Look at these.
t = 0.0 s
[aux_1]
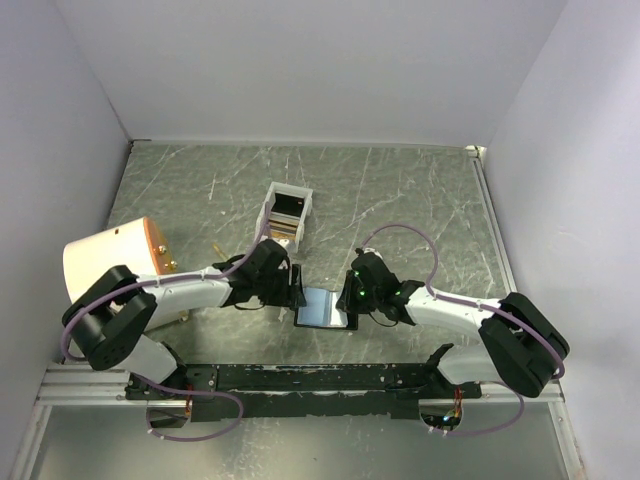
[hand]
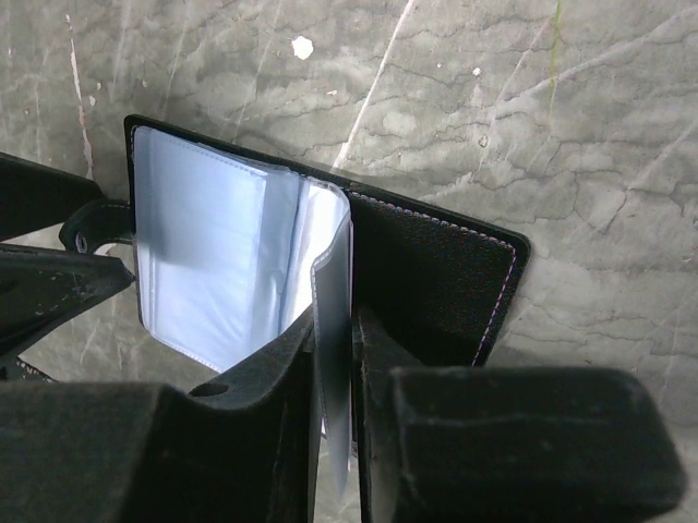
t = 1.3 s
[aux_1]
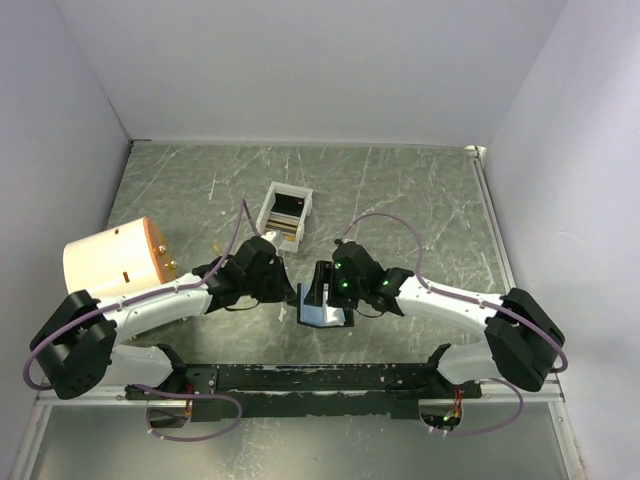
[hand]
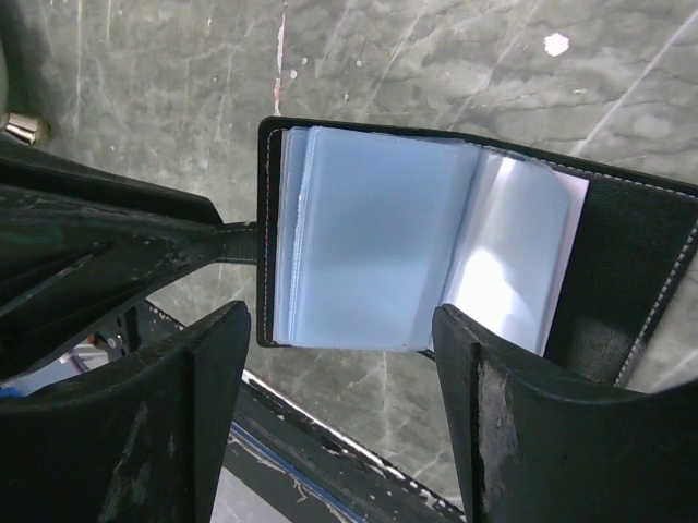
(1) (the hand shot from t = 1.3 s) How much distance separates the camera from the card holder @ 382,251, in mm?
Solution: 168 mm.
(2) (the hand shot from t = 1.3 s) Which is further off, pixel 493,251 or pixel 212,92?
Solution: Pixel 212,92.
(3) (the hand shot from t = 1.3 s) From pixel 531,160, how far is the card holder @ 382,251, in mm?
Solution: 63 mm.
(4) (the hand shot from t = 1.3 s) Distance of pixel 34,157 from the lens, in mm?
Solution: 132 mm.
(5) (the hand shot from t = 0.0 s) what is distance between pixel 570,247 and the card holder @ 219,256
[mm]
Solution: 119 mm.
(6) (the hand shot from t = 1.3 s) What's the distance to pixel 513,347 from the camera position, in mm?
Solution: 99 mm.
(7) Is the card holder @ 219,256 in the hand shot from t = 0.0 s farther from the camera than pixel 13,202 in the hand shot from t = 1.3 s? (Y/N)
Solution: Y.
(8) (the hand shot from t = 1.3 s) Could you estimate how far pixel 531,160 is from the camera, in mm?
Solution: 150 mm.
